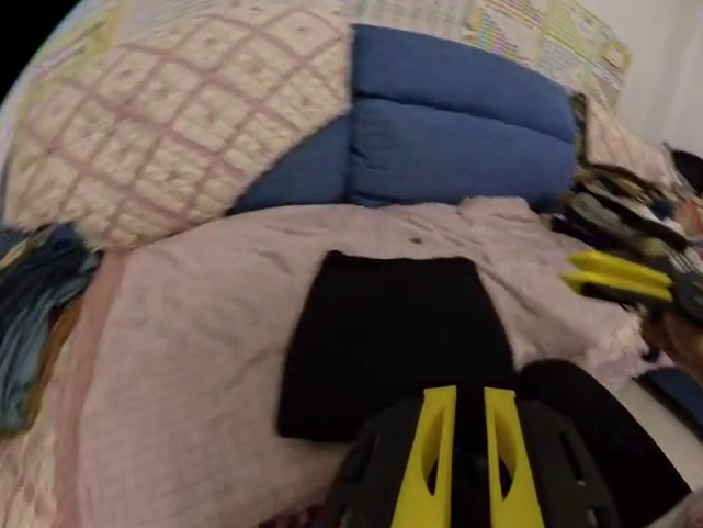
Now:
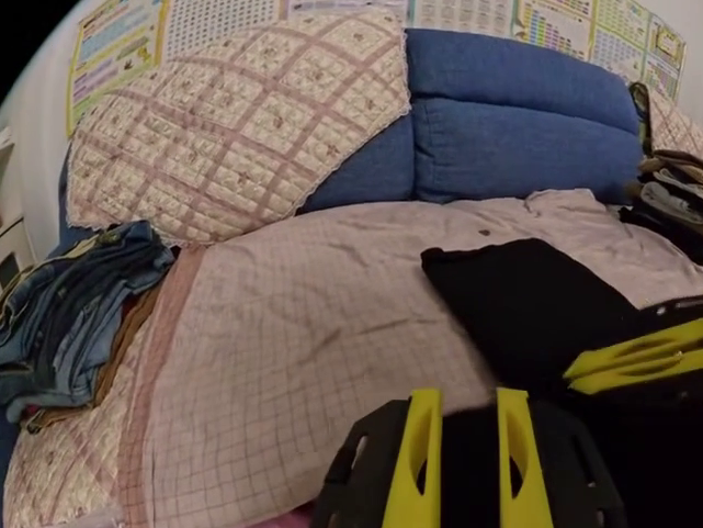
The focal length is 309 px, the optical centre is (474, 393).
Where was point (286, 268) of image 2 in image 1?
[212, 277]
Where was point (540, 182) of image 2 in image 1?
[472, 189]
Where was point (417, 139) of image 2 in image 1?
[352, 141]
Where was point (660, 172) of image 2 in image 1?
[593, 184]
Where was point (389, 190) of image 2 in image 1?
[321, 192]
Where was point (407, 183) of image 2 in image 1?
[339, 186]
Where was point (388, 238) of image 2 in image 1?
[317, 245]
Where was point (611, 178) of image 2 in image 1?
[543, 187]
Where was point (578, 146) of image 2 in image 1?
[515, 154]
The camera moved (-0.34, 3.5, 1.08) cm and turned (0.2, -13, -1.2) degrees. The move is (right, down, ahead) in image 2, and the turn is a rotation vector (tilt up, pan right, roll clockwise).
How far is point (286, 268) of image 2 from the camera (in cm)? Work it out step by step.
In image 1: (212, 277)
Lens distortion: too large to triangulate
Depth ≈ 75.5 cm
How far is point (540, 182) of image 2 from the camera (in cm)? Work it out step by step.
In image 1: (472, 189)
Lens distortion: too large to triangulate
Depth ≈ 134.8 cm
